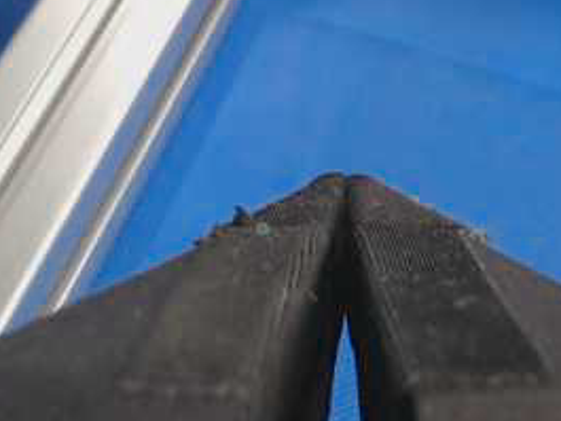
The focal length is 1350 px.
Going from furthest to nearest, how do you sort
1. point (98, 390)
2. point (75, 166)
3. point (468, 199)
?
point (468, 199)
point (75, 166)
point (98, 390)

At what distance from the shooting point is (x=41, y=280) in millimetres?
247

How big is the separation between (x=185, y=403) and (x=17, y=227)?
182 millimetres

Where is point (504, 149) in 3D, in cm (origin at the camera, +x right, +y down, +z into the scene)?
(4.9, -1.3, 29.5)

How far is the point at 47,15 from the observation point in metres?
0.285

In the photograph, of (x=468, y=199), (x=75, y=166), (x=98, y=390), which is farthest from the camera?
(x=468, y=199)

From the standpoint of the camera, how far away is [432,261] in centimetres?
11.0

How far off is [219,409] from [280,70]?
0.778ft

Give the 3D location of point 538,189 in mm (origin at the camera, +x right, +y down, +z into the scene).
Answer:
(56, -5, 288)

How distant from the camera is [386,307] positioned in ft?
0.319

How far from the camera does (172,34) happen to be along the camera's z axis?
0.282 m

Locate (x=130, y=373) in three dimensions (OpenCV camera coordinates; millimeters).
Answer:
(-9, 10, 81)

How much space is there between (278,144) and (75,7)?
0.052 metres

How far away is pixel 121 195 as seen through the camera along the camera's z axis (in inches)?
10.76

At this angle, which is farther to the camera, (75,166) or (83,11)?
(83,11)

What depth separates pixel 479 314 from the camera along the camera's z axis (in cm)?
9.4

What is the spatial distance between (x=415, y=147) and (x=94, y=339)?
8.39 inches

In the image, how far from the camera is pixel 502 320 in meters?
0.092

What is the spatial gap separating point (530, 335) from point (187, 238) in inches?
7.57

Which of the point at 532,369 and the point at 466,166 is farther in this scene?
the point at 466,166

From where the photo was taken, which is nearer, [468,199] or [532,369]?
[532,369]

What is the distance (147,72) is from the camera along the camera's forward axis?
0.273 m
